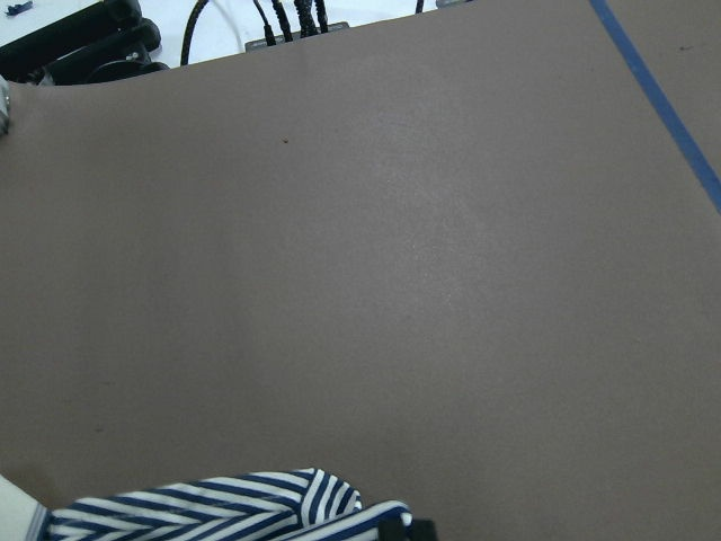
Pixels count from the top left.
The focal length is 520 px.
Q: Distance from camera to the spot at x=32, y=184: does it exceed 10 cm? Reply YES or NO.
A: YES
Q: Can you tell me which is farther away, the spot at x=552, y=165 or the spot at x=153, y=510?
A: the spot at x=552, y=165
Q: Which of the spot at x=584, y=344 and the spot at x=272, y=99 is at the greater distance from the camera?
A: the spot at x=272, y=99
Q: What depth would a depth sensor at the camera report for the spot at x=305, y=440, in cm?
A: 23.1 cm
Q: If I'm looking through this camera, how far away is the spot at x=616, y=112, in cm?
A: 30.0 cm
